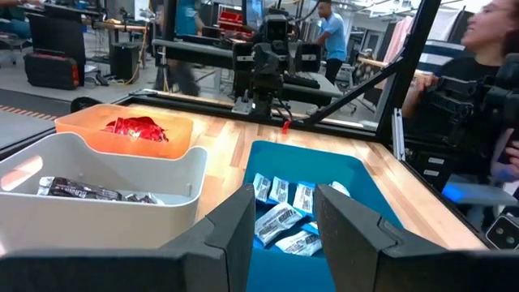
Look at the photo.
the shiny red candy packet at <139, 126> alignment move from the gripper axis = Left 21.4 centimeters / down 5.9 centimeters
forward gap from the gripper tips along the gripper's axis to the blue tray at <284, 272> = 8.4 centimeters
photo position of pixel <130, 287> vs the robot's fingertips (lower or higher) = Lower
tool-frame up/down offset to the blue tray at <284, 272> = Down 12.7 centimeters
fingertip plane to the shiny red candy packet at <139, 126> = 32.4 centimeters
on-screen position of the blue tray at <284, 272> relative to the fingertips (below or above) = Below
